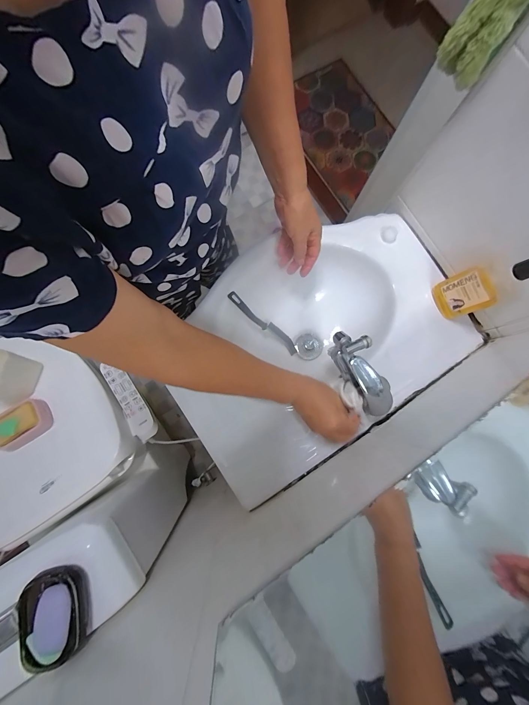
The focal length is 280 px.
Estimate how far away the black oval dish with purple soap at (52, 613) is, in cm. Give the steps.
Opposite edges: (52, 568), (51, 670)
Actual span parallel to the image plane ≈ 14.9 cm
Span in pixels = √((52 − 51)² + (670 − 568)²) = 102 px
Depth = focal length × actual span ÷ span in pixels = 280 × 14.9 ÷ 102 = 40.9 cm
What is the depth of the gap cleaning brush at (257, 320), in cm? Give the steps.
Opposite edges: (229, 293), (297, 352)
Actual span parallel to the image plane ≈ 19.0 cm
Span in pixels = √((297 − 229)² + (352 − 293)²) = 90 px
Depth = focal length × actual span ÷ span in pixels = 280 × 19.0 ÷ 90 = 59.1 cm
